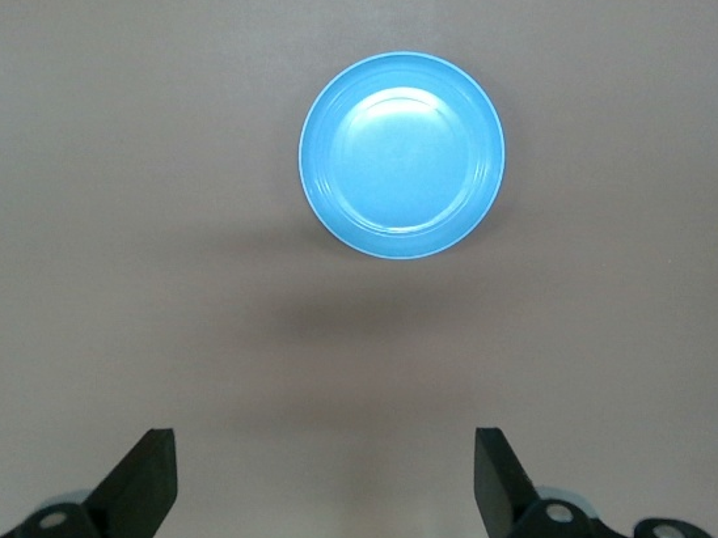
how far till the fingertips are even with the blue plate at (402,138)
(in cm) 35.1
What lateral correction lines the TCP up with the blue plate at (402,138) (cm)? right: 5.3
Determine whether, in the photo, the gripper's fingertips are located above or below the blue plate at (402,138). below
